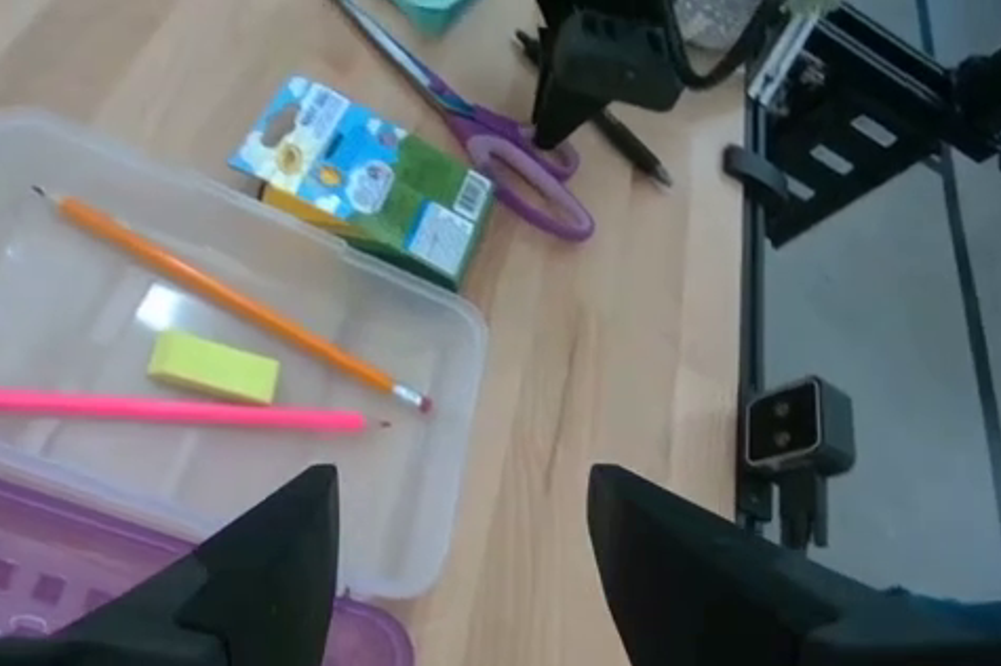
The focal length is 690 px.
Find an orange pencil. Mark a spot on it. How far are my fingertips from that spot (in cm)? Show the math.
Where the fingertips would meet: pixel (468, 499), depth ≈ 11.0 cm
Orange pencil: pixel (258, 315), depth ≈ 29.3 cm
Ahead = object depth − fingertip depth = 29.3 − 11.0 = 18.3 cm
Right of the fingertips ≈ -7.3 cm
Down from the fingertips ≈ -4.7 cm
Straight-line distance = √(ahead² + right² + down²) = √(18.3² + (-7.3)² + (-4.7)²) = 20.3 cm
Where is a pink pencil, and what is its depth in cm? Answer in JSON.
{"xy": [138, 407], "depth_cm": 25.8}
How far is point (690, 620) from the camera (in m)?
0.08
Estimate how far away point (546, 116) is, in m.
0.38
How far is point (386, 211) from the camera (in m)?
0.31
